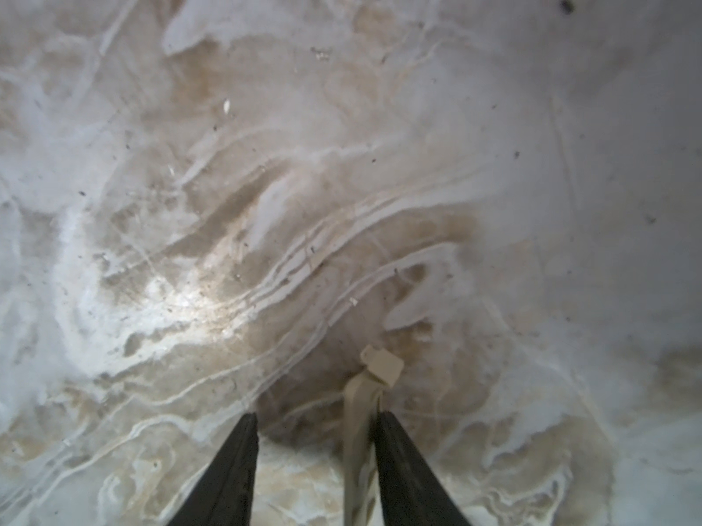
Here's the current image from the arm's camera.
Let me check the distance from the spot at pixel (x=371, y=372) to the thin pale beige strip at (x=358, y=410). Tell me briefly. That's roughly 12 mm.
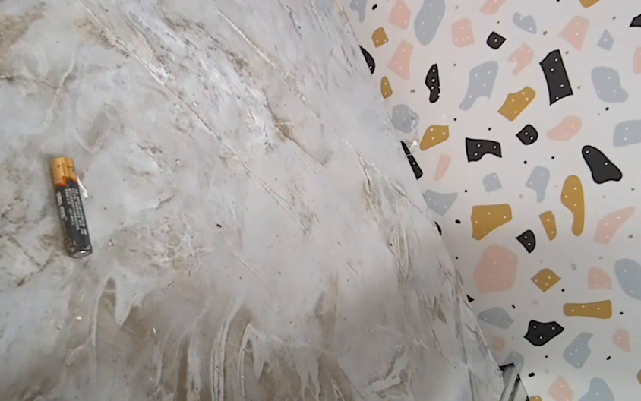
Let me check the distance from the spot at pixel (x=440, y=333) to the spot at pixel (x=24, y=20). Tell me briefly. That's roughly 442 mm.
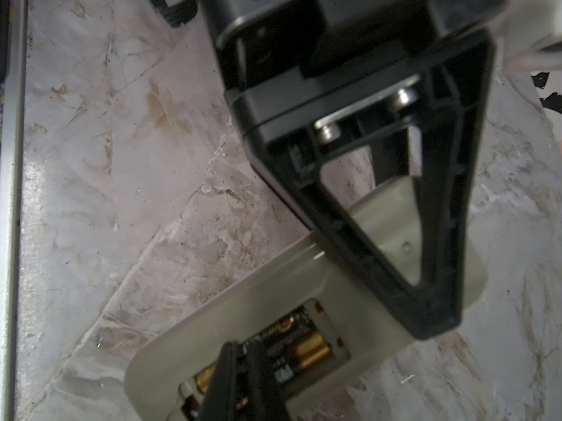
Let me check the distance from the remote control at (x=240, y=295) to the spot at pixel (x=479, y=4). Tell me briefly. That's roughly 96 mm.
